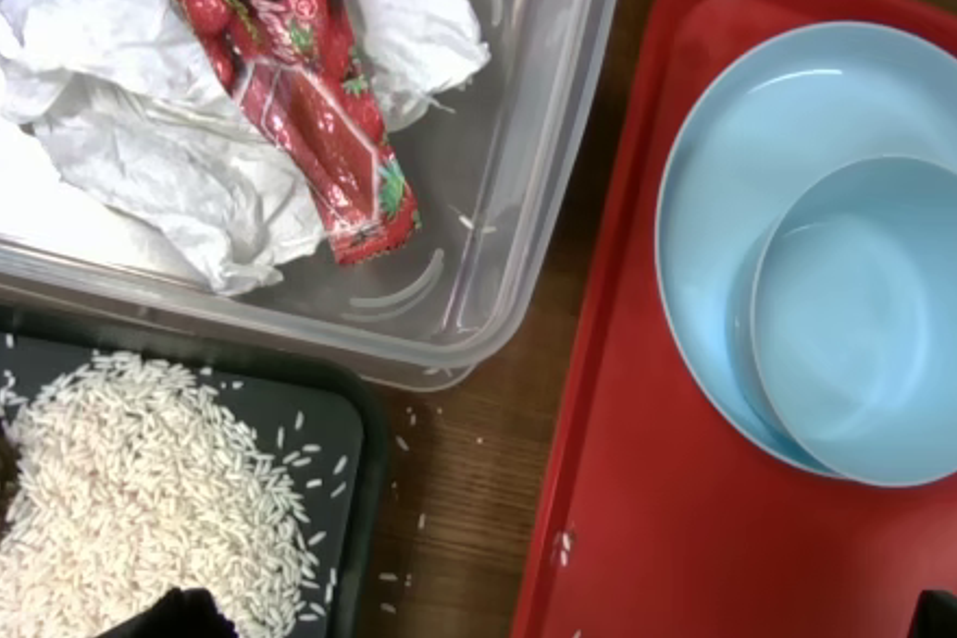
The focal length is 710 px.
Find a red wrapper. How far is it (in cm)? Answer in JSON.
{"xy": [281, 51], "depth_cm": 22.9}
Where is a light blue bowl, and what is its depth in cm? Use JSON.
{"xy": [886, 334], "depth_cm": 30.5}
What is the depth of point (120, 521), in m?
0.24
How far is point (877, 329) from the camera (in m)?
0.30
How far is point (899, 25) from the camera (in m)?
0.31
